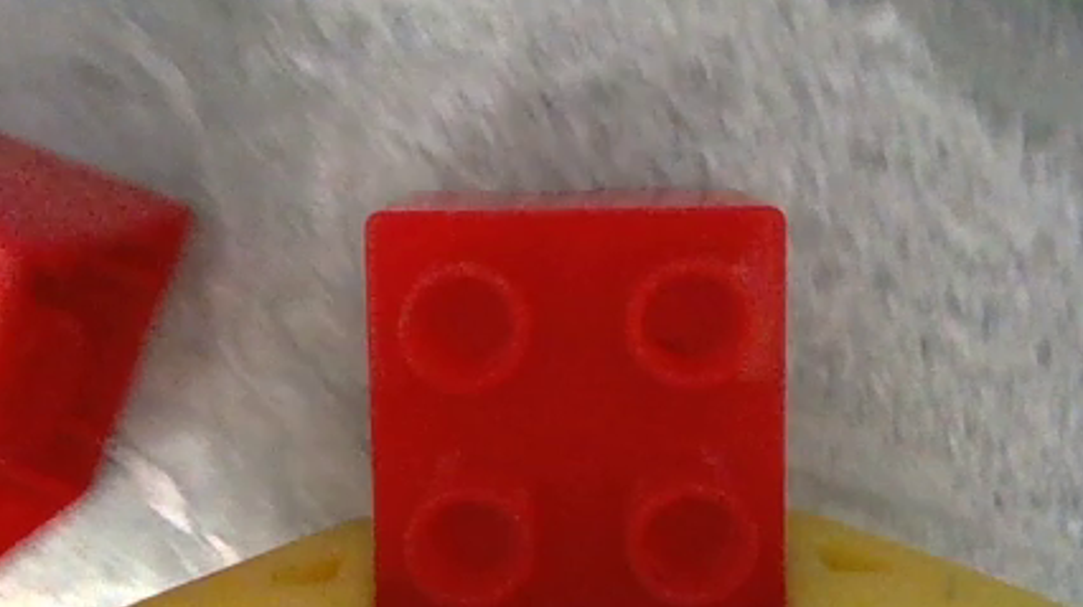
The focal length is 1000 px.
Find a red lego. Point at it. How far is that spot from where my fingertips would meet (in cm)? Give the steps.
Where the fingertips would meet: at (579, 567), depth ~ 9.3 cm
Red lego: at (578, 356), depth ~ 7.4 cm
Ahead = object depth - fingertip depth = 7.4 - 9.3 = -1.9 cm
Right of the fingertips ~ 0.0 cm
Down from the fingertips ~ -2.3 cm
Distance = sqrt(ahead**2 + right**2 + down**2) = sqrt((-1.9)**2 + 0.0**2 + (-2.3)**2) = 3.0 cm
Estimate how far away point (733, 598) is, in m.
0.07
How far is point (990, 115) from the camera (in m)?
0.10
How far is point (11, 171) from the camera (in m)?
0.08
